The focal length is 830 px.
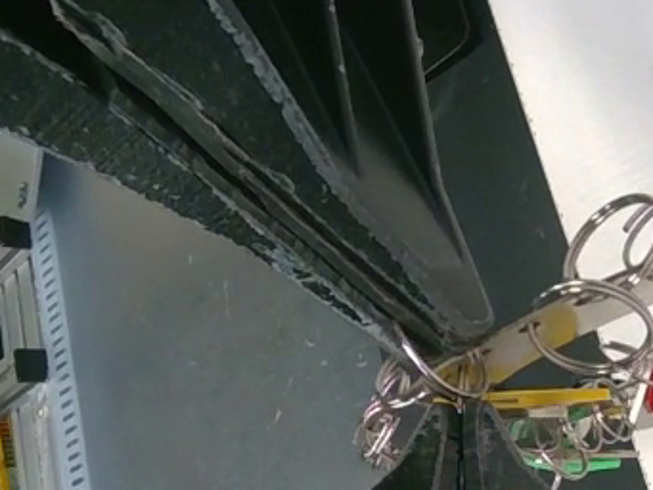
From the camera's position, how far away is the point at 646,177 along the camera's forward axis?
33.9 cm

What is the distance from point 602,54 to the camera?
0.36m

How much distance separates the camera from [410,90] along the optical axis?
0.16 m

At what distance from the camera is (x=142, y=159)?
0.420 ft

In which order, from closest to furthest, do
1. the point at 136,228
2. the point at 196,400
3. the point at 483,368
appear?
the point at 483,368
the point at 196,400
the point at 136,228

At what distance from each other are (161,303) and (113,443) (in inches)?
4.71

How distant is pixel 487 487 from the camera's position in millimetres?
97

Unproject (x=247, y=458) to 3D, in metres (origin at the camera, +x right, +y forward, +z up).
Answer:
(-0.047, 0.522, -0.134)

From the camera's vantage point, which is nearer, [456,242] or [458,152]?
[456,242]

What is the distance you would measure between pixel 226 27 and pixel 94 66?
0.79 inches

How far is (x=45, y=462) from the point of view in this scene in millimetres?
725

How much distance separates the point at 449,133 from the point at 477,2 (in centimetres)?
6.7

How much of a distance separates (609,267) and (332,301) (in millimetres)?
239

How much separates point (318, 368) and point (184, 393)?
0.14 meters

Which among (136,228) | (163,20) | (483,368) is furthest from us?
(136,228)

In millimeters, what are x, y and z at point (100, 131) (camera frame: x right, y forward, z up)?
(-31, 126, 16)

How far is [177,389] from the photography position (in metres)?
0.59

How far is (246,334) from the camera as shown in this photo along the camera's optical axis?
536mm

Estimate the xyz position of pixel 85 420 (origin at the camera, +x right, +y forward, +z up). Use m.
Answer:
(-0.186, 0.681, -0.139)

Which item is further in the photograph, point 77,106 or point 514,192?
point 514,192

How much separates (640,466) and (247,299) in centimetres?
28.5

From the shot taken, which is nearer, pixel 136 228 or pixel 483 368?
pixel 483 368

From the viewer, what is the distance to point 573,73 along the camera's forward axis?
0.37 meters
